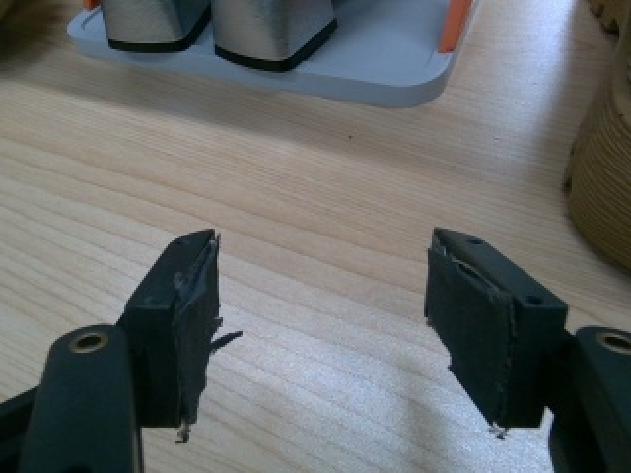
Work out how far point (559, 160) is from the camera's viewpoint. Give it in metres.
0.179
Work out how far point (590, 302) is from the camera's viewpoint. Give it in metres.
0.143
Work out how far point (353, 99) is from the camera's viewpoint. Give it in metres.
0.210
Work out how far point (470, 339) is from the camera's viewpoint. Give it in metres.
0.083
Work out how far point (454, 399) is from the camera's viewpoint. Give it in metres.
0.129
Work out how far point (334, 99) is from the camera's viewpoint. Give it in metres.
0.214
